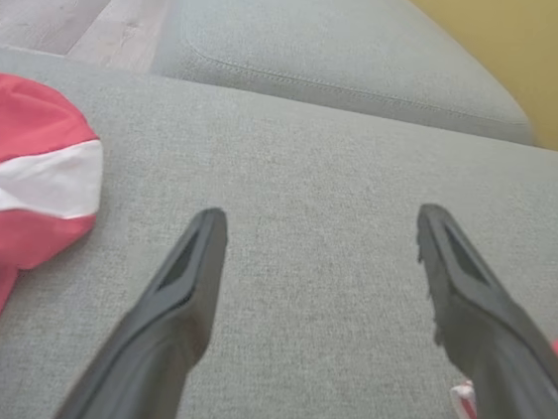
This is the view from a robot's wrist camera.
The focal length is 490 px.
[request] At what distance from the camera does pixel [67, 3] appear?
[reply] Maybe 143.1cm.
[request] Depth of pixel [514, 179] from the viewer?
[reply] Looks like 40.4cm.
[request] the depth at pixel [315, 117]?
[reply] Pixel [315, 117] sits about 41.3cm away.
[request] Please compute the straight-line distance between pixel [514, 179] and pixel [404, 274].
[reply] About 19.3cm, straight-line.
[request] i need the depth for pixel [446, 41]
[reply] 85.3cm, roughly.
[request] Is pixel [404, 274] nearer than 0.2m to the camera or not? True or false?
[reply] False.
